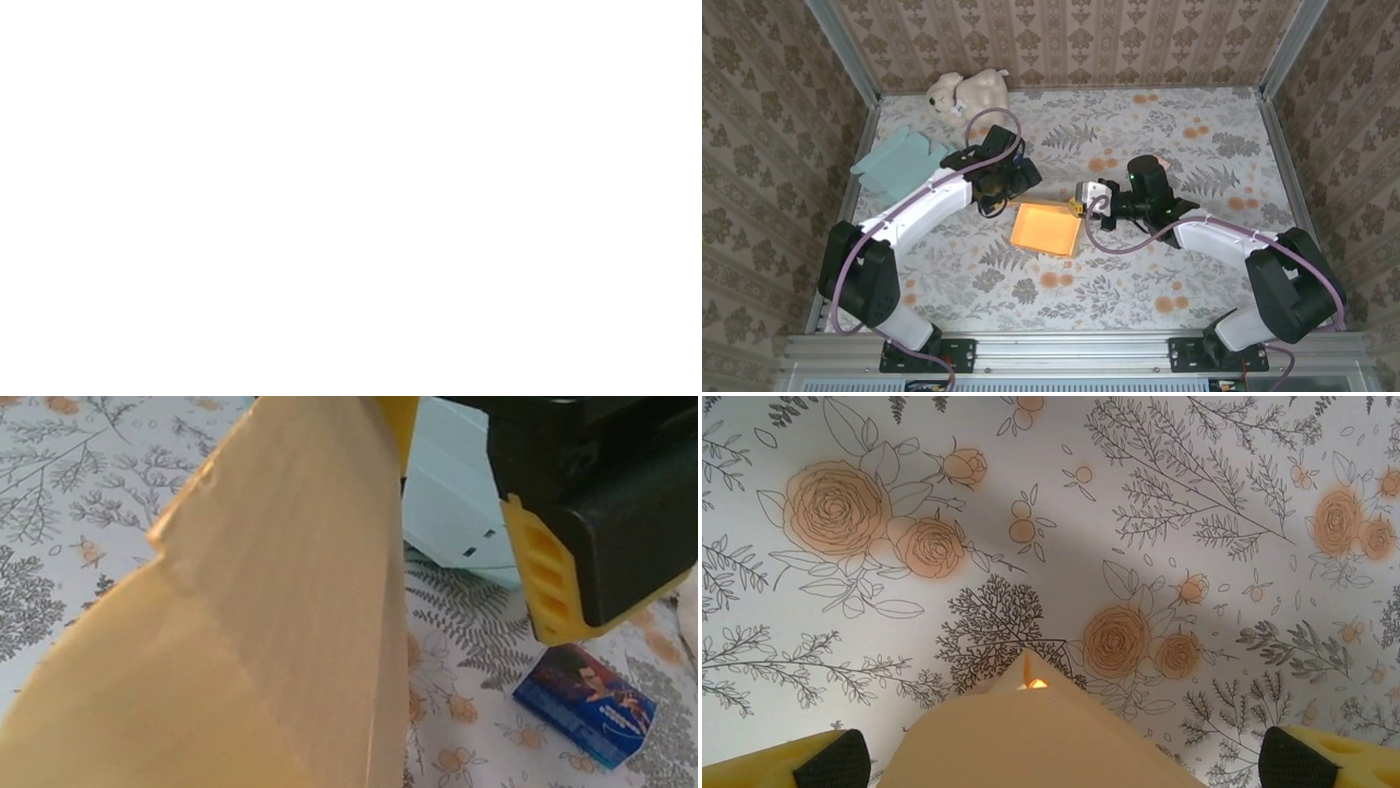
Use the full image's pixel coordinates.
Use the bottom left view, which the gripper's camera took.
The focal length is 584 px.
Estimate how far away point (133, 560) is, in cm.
32.1
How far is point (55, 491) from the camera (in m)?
0.335
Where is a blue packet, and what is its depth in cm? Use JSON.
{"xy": [585, 705], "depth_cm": 32.9}
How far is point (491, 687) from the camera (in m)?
0.354
